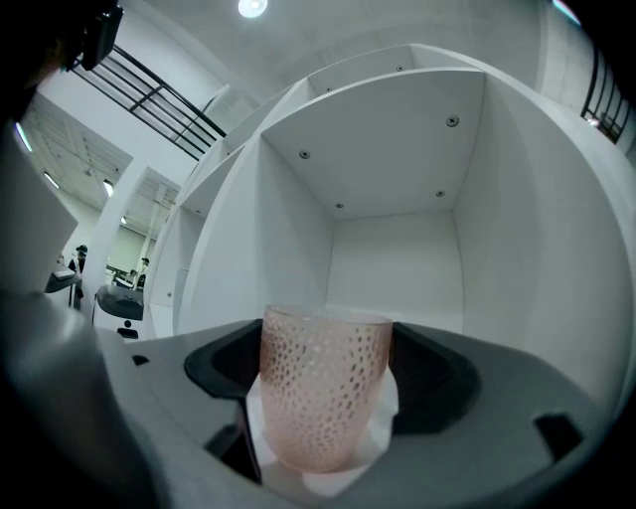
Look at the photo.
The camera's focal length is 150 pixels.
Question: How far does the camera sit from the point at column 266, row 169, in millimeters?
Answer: I'd say 169 millimeters.

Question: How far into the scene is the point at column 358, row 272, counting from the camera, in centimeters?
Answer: Depth: 28.9 centimeters.

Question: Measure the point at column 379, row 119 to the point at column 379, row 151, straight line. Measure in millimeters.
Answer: 42 millimeters or so.

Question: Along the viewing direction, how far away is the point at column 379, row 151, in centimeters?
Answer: Looks like 15.9 centimeters.

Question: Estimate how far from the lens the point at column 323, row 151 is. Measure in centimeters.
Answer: Its depth is about 17.3 centimeters.

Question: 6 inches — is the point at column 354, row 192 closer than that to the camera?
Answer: no

